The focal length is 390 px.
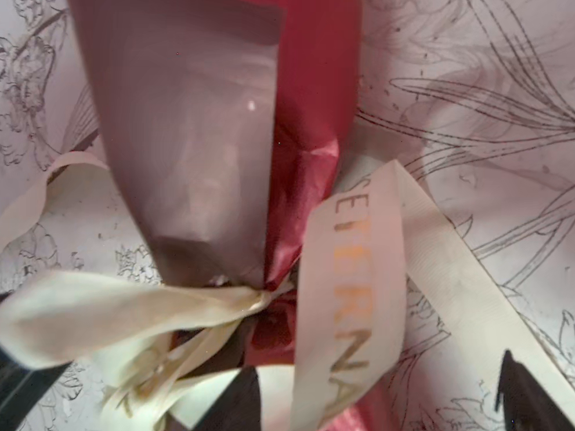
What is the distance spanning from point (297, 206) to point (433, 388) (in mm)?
86

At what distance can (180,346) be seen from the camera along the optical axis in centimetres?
14.1

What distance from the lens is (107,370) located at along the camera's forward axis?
13.9cm

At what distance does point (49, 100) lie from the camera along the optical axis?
30.9cm

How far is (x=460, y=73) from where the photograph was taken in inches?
4.83

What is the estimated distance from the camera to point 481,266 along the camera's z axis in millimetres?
128

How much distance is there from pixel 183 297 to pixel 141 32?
67 millimetres

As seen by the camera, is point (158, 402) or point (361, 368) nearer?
point (361, 368)

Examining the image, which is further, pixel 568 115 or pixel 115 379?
pixel 115 379

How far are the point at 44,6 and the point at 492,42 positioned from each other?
0.30 metres

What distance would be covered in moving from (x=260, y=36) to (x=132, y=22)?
1.30 inches

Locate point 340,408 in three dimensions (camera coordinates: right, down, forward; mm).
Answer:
(14, 42, 98)

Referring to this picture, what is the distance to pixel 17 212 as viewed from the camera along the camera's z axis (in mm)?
358

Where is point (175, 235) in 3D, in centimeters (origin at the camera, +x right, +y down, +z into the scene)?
(-3.0, 0.4, 12.4)

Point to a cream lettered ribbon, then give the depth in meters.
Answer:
(351, 277), 0.094 meters

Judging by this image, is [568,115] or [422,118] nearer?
[568,115]

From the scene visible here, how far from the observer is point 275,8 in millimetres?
85

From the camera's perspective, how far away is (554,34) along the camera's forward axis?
0.10 m
